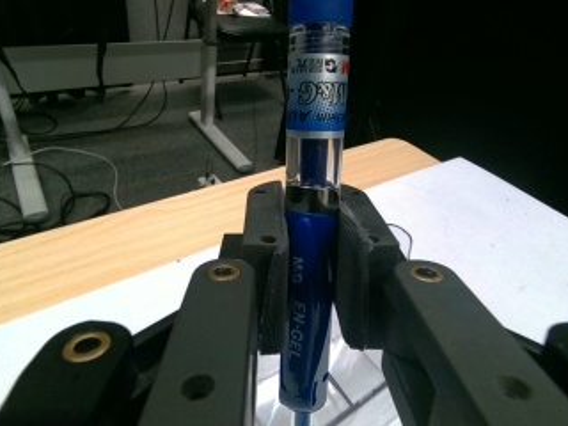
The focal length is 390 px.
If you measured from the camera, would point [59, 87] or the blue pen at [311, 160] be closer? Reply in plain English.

Measured from the camera, the closer of point [59, 87] and the blue pen at [311, 160] is the blue pen at [311, 160].

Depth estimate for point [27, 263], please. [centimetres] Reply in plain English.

Measured from the camera, point [27, 263] is 29.9 centimetres away.

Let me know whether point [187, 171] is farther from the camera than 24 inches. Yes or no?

Yes

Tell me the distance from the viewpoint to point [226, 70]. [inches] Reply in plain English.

The range from the camera to point [226, 70] is 85.4 inches.

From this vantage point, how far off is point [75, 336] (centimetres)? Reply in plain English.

Along the camera's viewing axis, point [75, 336] is 6.2 centimetres out.

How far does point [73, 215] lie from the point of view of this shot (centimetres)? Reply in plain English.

Point [73, 215] appears at a camera distance of 122.7 centimetres.

